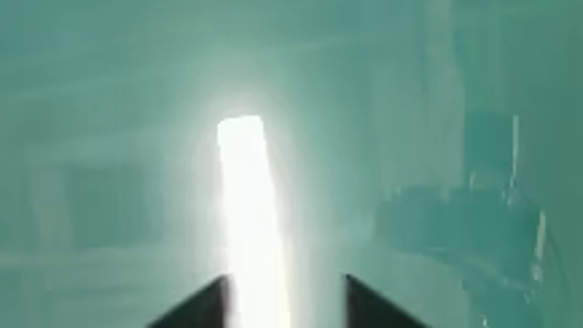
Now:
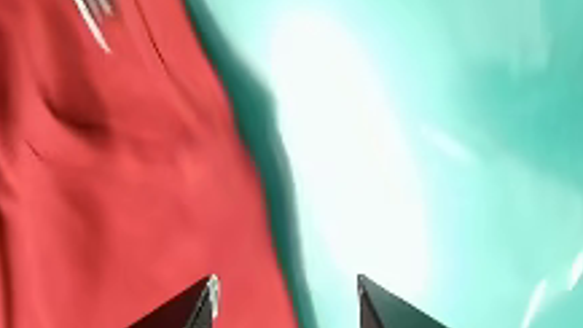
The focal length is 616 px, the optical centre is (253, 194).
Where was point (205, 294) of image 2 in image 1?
on the gripper
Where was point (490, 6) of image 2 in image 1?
out of view
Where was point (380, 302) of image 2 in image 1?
on the gripper
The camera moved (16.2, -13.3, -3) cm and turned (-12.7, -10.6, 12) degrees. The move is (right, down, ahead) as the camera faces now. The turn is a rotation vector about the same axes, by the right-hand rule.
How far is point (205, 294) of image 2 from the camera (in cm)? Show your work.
In image 1: it moves with the camera, so can't triangulate
Estimated depth ≈ 15.2 cm
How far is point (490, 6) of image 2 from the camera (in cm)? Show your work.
In image 1: out of view, so can't triangulate
Estimated depth ≈ 22.3 cm
